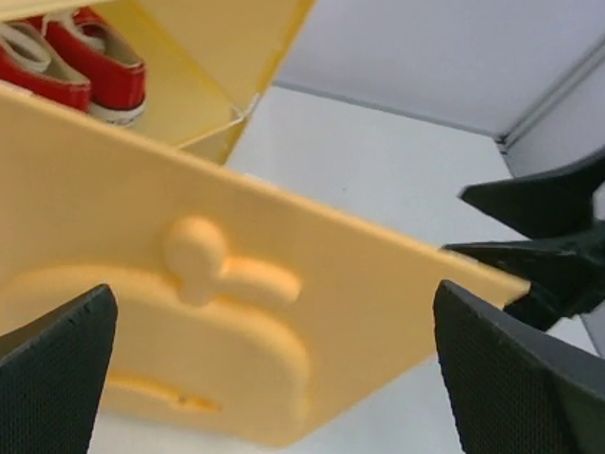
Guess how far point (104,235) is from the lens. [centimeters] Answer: 30.5
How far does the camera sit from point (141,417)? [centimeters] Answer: 53.3
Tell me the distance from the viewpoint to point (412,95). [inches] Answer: 41.6
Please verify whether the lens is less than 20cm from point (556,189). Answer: no
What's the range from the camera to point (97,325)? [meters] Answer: 0.139
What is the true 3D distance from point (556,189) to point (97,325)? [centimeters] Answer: 37.0
